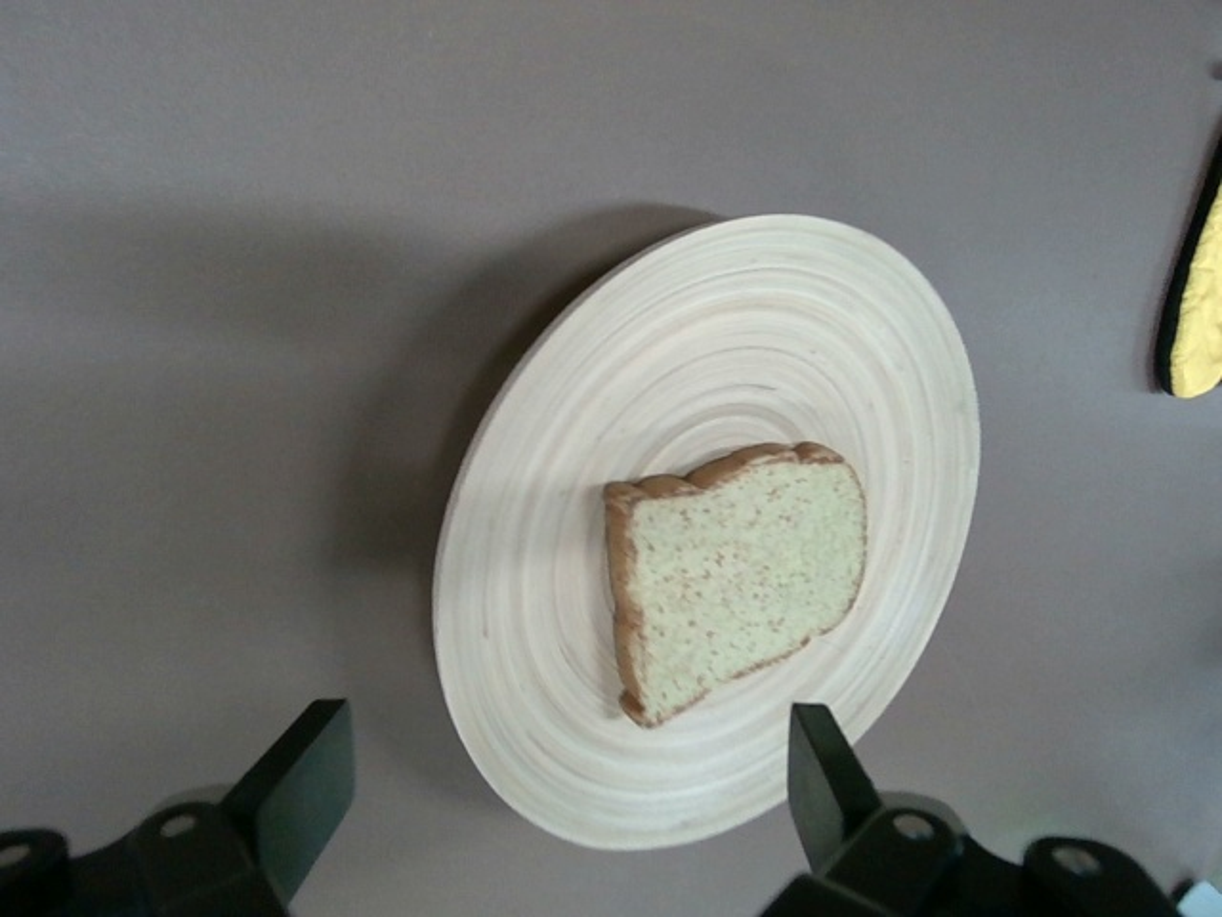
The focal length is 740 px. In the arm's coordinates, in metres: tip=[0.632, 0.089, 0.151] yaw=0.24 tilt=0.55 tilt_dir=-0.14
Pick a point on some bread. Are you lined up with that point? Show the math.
Bread: at (736, 558)
Where the gripper would land: (394, 529)
Offset right in the picture ≈ 0.151 m
Offset up in the picture ≈ -0.038 m
Picture right, in the arm's axes = (cos(yaw), sin(yaw)) = (cos(0.24), sin(0.24)) = (0.971, 0.238)
Picture up, in the arm's axes = (-sin(yaw), cos(yaw)) = (-0.238, 0.971)
Move = offset right · picture right + offset up · picture up = 0.151 · (0.971, 0.238) + (-0.038) · (-0.238, 0.971) = (0.156, -0.001) m
Goal = tip + move = (0.632, 0.089) + (0.156, -0.001) = (0.788, 0.088) m
Distance to move = √(0.156² + (-0.001)²) = 0.156 m
Lined up (within 0.02 m)? 0.156 ≥ 0.02, so no
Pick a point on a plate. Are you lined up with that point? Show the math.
Plate: at (757, 329)
Where the gripper would land: (394, 529)
Offset right in the picture ≈ 0.161 m
Offset up in the picture ≈ 0.070 m
Picture right, in the arm's axes = (cos(yaw), sin(yaw)) = (cos(0.24), sin(0.24)) = (0.971, 0.238)
Picture up, in the arm's axes = (-sin(yaw), cos(yaw)) = (-0.238, 0.971)
Move = offset right · picture right + offset up · picture up = 0.161 · (0.971, 0.238) + 0.070 · (-0.238, 0.971) = (0.140, 0.106) m
Goal = tip + move = (0.632, 0.089) + (0.140, 0.106) = (0.772, 0.195) m
Distance to move = √(0.140² + 0.106²) = 0.176 m
Lined up (within 0.02 m)? 0.176 ≥ 0.02, so no
